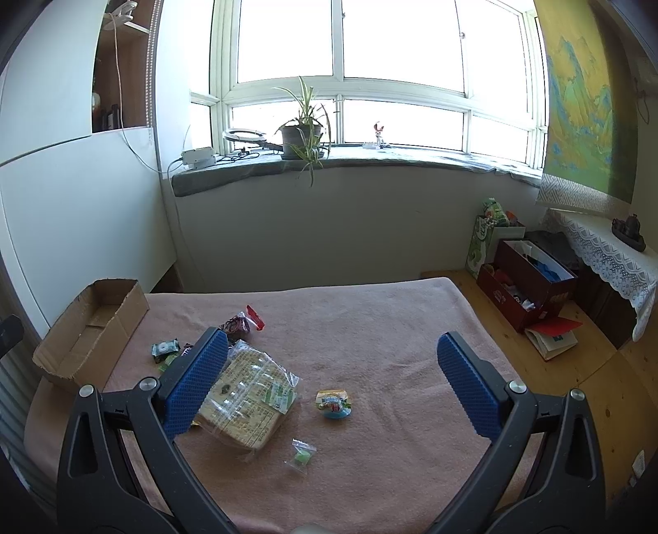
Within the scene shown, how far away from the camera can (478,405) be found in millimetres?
65

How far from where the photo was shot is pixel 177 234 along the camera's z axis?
811 mm

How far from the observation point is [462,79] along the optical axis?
48.45 inches

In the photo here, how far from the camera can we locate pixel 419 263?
93.6 centimetres

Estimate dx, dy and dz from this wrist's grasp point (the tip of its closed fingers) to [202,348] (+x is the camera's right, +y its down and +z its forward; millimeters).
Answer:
(-51, -2, -44)

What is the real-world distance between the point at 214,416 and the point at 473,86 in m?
2.03

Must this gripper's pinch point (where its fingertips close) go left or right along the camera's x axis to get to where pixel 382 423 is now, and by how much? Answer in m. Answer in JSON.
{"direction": "right", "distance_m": 0.055}

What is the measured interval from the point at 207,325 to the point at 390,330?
0.959ft

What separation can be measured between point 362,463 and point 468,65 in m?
2.04

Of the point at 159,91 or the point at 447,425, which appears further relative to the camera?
the point at 159,91

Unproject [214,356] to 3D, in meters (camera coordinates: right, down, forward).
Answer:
(-0.048, 0.040, 0.092)

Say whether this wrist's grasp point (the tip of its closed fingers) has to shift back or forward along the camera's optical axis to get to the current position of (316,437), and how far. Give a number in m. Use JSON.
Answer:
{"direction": "forward", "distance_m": 0.088}

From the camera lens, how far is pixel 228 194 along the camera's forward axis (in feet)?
2.48

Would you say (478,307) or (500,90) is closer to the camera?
(478,307)

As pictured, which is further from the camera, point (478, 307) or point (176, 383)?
point (478, 307)

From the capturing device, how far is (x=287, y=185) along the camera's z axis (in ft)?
2.51

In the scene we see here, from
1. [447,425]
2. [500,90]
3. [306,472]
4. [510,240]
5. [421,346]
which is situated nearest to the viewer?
[306,472]

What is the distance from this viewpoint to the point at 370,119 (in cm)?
136.2

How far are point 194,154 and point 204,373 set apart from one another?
35.03 inches

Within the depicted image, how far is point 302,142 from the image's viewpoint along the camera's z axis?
73.6 cm

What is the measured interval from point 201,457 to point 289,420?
0.369 ft

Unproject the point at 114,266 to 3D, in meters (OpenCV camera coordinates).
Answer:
(-0.584, 0.020, 0.501)

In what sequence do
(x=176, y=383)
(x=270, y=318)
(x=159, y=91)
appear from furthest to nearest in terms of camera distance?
(x=159, y=91) > (x=270, y=318) > (x=176, y=383)

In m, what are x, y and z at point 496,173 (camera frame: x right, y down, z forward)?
(0.635, -0.329, 0.775)

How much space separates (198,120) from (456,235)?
53.71 inches

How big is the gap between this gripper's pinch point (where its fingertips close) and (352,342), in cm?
23.3

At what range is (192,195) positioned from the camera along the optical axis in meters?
0.75
